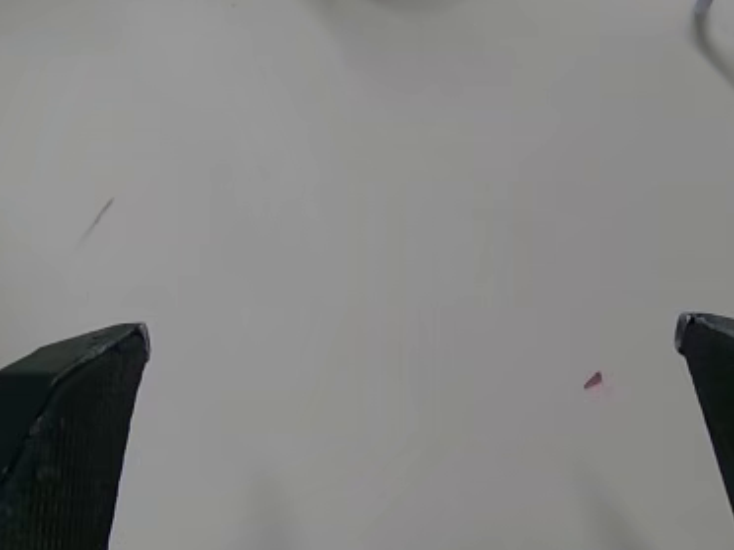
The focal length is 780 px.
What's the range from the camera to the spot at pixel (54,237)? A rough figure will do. approx. 23 centimetres
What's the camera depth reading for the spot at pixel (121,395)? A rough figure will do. approx. 9 centimetres
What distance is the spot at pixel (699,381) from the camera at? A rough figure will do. approx. 10 centimetres
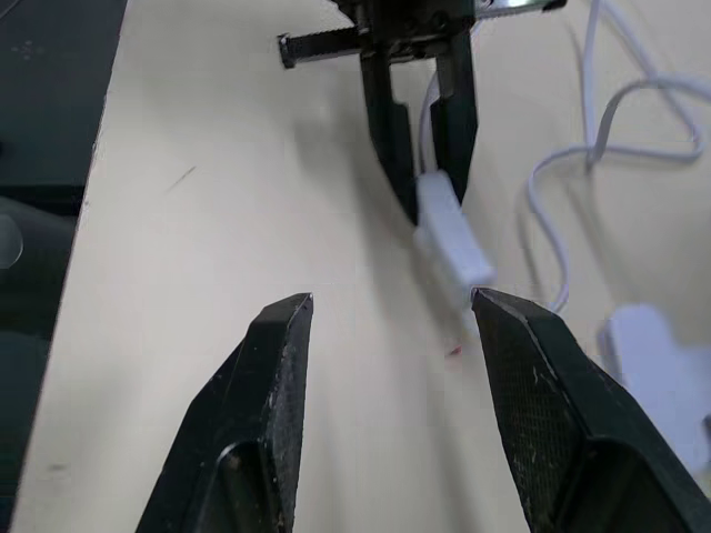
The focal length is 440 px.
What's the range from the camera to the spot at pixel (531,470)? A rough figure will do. approx. 7 centimetres
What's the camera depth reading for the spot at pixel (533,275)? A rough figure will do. approx. 22 centimetres
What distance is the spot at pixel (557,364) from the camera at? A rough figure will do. approx. 7 centimetres
